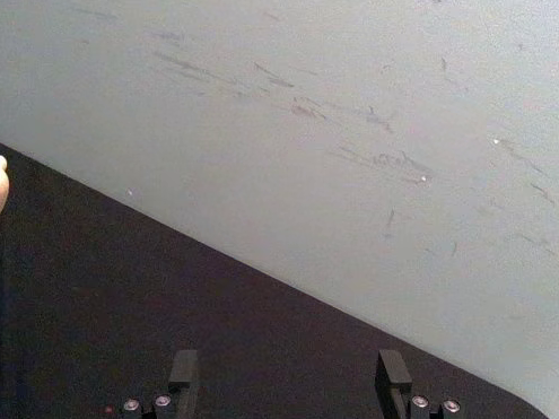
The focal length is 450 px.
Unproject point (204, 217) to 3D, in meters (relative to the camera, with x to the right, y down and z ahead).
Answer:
(-0.077, 0.008, 0.456)

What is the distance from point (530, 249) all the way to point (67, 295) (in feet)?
1.250

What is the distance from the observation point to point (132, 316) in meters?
0.338

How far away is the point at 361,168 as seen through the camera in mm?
398

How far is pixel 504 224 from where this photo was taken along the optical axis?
38.1cm

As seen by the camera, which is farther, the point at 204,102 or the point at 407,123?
the point at 204,102

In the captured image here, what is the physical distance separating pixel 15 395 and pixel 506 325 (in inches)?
15.69

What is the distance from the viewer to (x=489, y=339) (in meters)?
0.418

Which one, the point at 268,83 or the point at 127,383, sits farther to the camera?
the point at 268,83

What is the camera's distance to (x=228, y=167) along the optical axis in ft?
1.418

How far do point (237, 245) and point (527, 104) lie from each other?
0.284 m

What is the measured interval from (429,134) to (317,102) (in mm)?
98

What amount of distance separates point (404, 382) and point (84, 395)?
22.0 centimetres

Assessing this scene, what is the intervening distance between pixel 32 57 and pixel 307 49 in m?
0.287

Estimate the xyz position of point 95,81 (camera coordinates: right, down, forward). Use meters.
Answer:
(-0.184, -0.127, 0.441)

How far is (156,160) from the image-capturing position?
45.0 centimetres

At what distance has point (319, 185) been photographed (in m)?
0.414

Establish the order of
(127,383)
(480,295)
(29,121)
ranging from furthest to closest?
(29,121), (480,295), (127,383)

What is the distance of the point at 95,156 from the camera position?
1.535 ft

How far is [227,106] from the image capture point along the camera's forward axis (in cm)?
41.3

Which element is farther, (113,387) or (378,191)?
(378,191)

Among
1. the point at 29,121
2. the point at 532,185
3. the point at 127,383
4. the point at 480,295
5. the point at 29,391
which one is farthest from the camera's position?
the point at 29,121

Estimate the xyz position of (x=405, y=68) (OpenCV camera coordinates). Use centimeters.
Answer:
(10.1, -11.3, 36.3)
